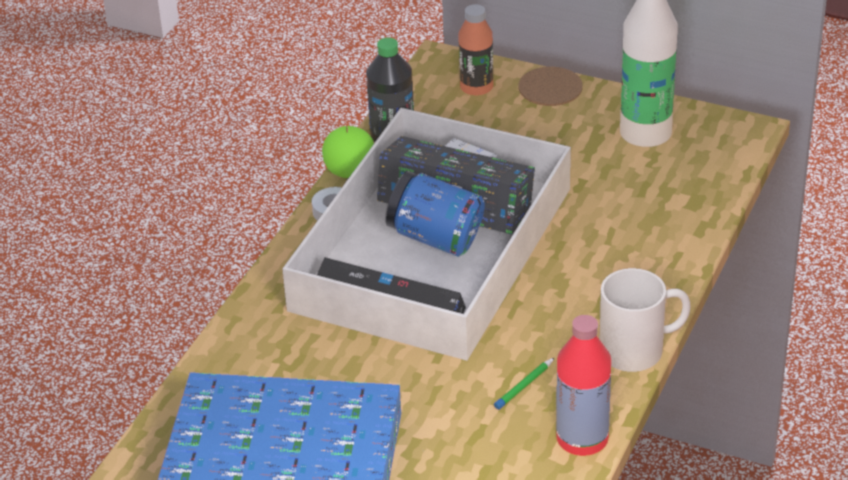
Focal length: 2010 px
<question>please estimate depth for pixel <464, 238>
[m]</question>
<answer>2.65</answer>
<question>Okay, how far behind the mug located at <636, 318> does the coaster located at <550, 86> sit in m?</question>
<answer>0.53</answer>
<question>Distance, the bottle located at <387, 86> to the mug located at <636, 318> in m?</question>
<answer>0.58</answer>
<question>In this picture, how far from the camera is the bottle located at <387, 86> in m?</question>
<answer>2.87</answer>
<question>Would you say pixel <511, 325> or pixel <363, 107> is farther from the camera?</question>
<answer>pixel <363, 107></answer>
